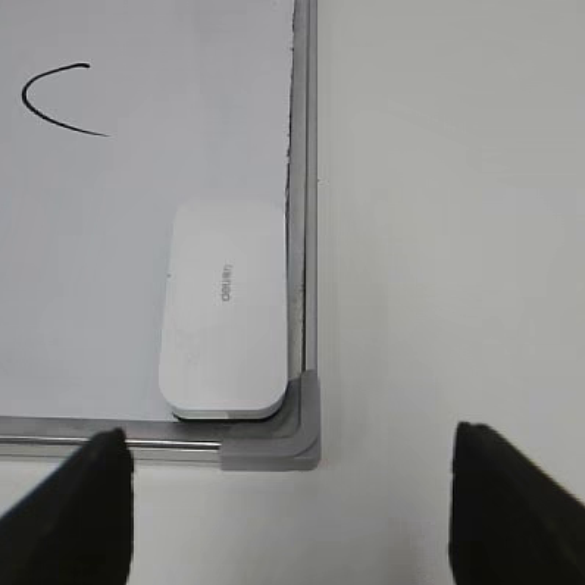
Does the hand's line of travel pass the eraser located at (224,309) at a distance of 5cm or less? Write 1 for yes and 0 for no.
0
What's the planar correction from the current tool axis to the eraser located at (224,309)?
To center the eraser located at (224,309) on the tool axis, the gripper moves 3.1cm left and 7.8cm down.
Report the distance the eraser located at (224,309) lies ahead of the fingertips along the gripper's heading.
Moving straight along its axis, the tool tip reaches the level of the eraser located at (224,309) after 25.6cm.
